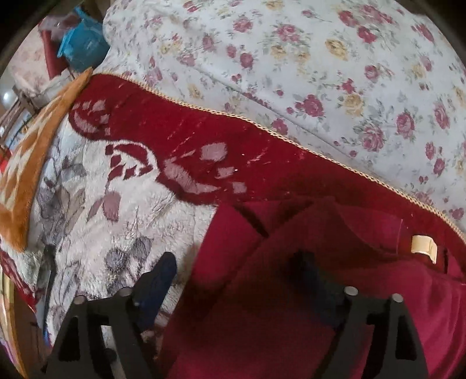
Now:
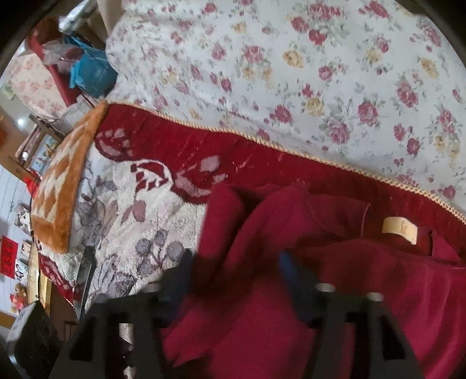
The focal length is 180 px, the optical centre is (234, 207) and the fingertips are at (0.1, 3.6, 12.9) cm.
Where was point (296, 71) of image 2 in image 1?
[339, 63]
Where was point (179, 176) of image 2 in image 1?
[169, 164]
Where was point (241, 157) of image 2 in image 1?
[253, 149]
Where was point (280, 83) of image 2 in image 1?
[316, 71]
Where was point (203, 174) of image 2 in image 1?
[204, 163]
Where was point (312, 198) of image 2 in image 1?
[342, 208]
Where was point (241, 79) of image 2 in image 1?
[268, 56]
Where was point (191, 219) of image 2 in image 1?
[187, 226]
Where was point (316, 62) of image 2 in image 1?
[362, 59]
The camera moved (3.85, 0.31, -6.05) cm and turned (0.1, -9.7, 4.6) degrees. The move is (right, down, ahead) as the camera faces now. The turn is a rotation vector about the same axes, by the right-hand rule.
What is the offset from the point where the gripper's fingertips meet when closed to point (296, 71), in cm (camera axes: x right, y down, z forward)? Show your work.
Match in image 1: (339, 63)
Lens distortion: too large to triangulate
Estimated depth ≈ 15.5 cm
Right of the camera ≈ 7.2 cm
Down from the camera ≈ -15.6 cm
From the fingertips = (right, down, depth) − fingertips = (7.2, -15.6, 15.5) − (0.1, 3.6, 12.9) = (7.1, -19.2, 2.6) cm
Would the fingertips close on that exact spot? no
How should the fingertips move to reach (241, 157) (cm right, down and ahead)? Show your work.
Match in image 1: (253, 149)
Lens distortion: small
Without the rotation = (253, 149) rotated by (-0.1, 9.7, -4.6) degrees = (280, 145)
Disparity in x = 280 − 241 = 39 px
Pixels from centre = 280 − 234 = 46 px
Depth = (focal length × move right − pixels from centre × move ahead) / disparity = (180 × 3.85 − 46 × (-6.05)) / 39 = (693 − (-278.3)) / 39 = 971.3 / 39 = 24.9 cm
Right of the camera = (x − centre x) × depth / focal length = (241 − 234) × 24.9 / 180 = 1.0 cm
Down from the camera = (y − centre y) × depth / focal length = (157 − 207) × 24.9 / 180 = -6.9 cm
From the fingertips = (right, down, depth) − fingertips = (1.0, -6.9, 24.9) − (0.1, 3.6, 12.9) = (0.9, -10.5, 12.0) cm
Would the fingertips close on that exact spot? no
